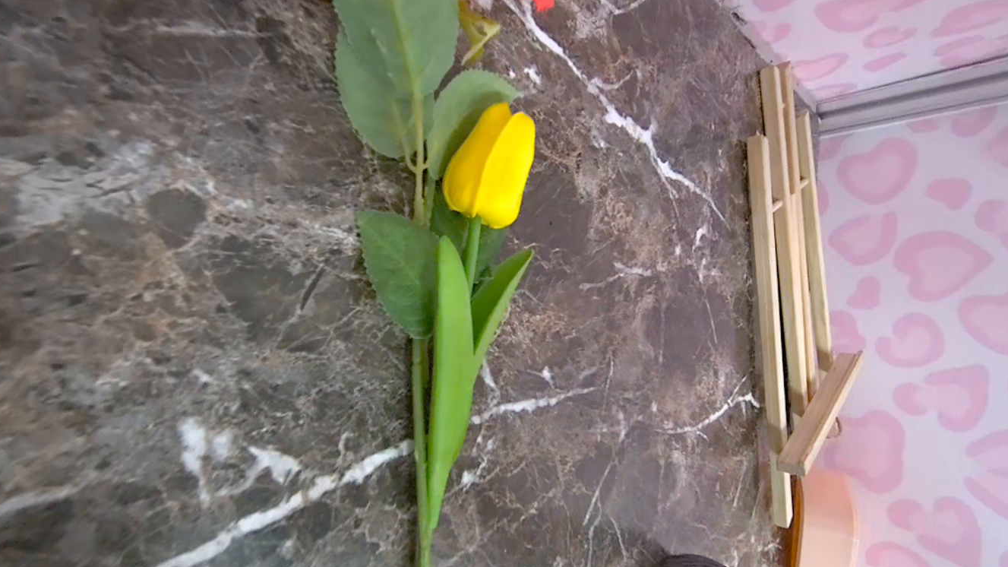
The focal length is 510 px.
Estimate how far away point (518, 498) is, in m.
0.266
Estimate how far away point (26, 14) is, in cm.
13.2
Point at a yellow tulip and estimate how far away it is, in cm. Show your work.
Pixel: (488, 166)
Edges: (460, 147), (526, 178)
Size in the image = √((526 − 460)² + (178 − 147)²) = 73 px
Actual size ≈ 2.9 cm
Distance = focal length × actual size ÷ size in the image = 510 × 2.9 ÷ 73 = 20.3 cm
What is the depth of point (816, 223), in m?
0.537
